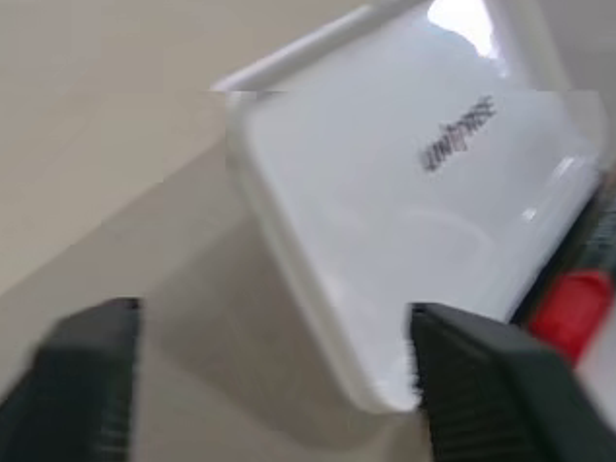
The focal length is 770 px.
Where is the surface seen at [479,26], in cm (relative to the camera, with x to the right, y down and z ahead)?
(5.4, -6.6, 25.8)

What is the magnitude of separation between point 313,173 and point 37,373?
0.117m

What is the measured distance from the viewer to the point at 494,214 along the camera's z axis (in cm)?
23.7

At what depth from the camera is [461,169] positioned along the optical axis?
231 mm

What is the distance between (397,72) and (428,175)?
0.030 m

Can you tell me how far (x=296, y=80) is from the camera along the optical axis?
0.189 m

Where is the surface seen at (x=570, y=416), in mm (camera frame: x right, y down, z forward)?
(24, 17, 72)

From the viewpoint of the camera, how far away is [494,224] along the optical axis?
235 millimetres

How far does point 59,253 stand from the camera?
0.274 meters

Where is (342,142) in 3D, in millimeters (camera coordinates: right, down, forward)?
(8, -22, 196)

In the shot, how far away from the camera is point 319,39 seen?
0.193m

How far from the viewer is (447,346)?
9.1 centimetres

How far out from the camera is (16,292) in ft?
0.831

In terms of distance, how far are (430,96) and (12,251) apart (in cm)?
15.9

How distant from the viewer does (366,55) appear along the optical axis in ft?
0.699
